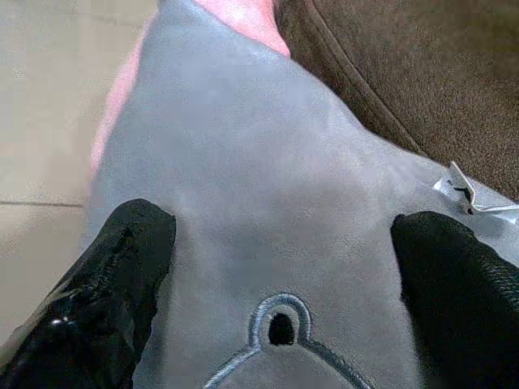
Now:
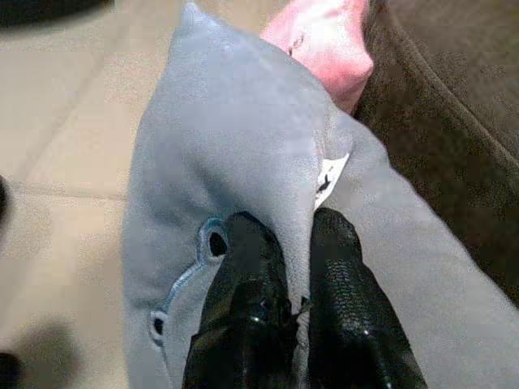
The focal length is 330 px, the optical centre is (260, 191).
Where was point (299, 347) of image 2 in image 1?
moved
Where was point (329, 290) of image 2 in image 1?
on the gripper
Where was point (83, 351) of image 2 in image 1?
out of view
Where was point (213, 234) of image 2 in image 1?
on the gripper
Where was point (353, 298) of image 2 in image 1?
on the gripper
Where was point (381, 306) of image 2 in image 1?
on the gripper
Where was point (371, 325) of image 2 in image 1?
on the gripper
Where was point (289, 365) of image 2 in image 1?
on the gripper
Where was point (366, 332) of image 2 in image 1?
on the gripper
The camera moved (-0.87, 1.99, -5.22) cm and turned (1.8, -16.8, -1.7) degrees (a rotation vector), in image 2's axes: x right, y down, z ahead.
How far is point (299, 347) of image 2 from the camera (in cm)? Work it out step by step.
In image 1: it moved, so can't triangulate
Estimated depth ~ 6.3 cm
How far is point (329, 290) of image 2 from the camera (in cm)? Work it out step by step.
In image 1: it moves with the camera, so can't triangulate
Estimated depth ~ 6.2 cm
